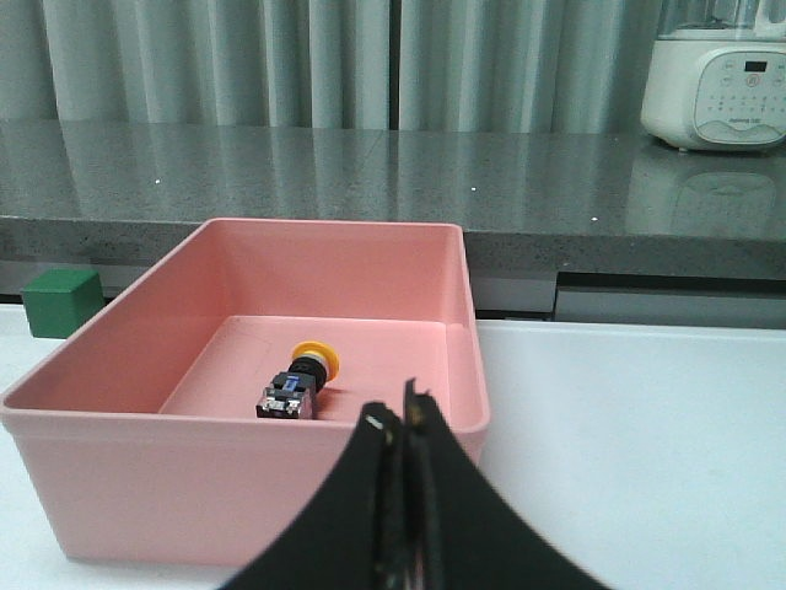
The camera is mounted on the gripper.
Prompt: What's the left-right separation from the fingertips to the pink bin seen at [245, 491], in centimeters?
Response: Looks like 7.5 cm to the left.

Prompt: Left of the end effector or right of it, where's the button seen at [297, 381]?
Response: The button seen at [297, 381]? left.

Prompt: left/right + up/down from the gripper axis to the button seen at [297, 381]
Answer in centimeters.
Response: You'd move 6.9 cm to the left and 14.4 cm down.

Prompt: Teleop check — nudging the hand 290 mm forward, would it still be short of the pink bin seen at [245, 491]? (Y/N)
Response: N

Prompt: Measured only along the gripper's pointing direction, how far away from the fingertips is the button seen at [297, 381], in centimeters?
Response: 27.4 cm forward.

